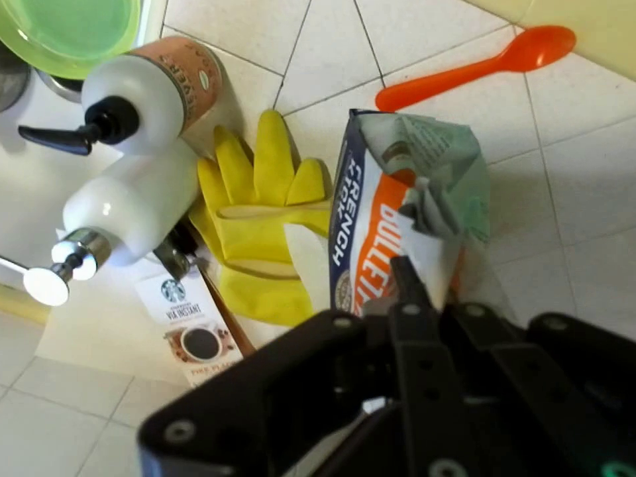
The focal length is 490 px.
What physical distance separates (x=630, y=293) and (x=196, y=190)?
0.438m

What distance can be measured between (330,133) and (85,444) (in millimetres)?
399

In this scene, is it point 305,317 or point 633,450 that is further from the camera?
point 305,317

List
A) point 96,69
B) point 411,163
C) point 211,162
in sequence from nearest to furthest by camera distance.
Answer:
point 411,163
point 96,69
point 211,162

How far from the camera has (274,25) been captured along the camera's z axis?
0.393 m

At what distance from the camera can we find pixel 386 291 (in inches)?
6.63

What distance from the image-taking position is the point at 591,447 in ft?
0.240

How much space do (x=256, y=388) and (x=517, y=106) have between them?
0.384m

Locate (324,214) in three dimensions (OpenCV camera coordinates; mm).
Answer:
(6, -22, 438)

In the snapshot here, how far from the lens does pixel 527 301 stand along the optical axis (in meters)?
0.504

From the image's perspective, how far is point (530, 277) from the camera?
1.603 ft

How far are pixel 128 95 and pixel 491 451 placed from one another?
0.300 meters

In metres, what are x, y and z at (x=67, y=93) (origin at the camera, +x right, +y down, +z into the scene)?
(-0.314, -0.183, 0.615)

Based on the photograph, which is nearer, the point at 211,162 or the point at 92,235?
the point at 92,235

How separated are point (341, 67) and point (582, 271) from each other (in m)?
0.309

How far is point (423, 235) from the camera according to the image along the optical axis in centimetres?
15.2

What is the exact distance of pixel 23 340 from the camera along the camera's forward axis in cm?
56.5

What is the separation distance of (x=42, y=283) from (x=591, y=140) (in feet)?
1.418

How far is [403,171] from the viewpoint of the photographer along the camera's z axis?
0.569 feet

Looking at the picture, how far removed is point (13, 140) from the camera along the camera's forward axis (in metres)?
0.655

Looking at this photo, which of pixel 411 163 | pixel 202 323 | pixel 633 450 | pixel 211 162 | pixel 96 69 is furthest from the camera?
pixel 202 323

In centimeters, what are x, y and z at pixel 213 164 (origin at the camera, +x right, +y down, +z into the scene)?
(-9.3, -6.6, 43.3)

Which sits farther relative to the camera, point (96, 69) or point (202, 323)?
point (202, 323)
